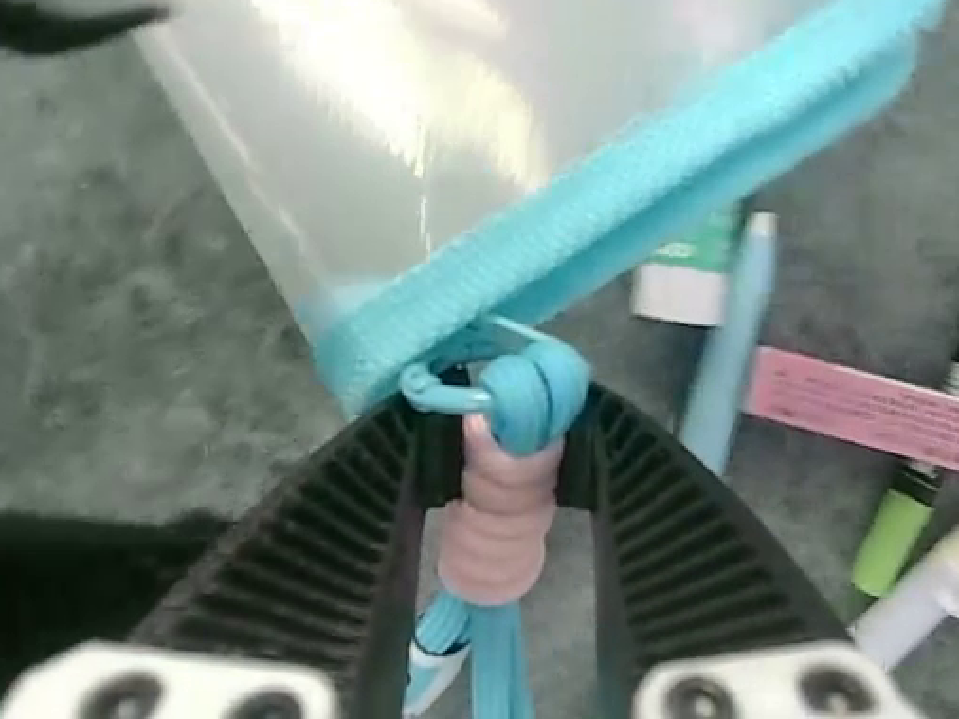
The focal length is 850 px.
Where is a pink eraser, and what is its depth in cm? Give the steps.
Location: (895, 416)
Endpoints: (878, 447), (895, 381)
Size in the image = √((895 - 878)² + (447 - 381)²) = 68 px
True size ≈ 1.5 cm
Depth = focal length × true size / size in the image = 850 × 1.5 / 68 = 18.8 cm
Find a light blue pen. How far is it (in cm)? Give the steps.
Location: (717, 391)
Endpoints: (709, 335), (754, 346)
Size in the image = √((754 - 709)² + (346 - 335)²) = 46 px
True size ≈ 1.1 cm
Depth = focal length × true size / size in the image = 850 × 1.1 / 46 = 20.3 cm
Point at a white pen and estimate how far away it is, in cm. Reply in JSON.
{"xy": [937, 590], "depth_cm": 20.0}
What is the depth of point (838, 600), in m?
0.210
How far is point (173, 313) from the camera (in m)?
0.191
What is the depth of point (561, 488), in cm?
12.3
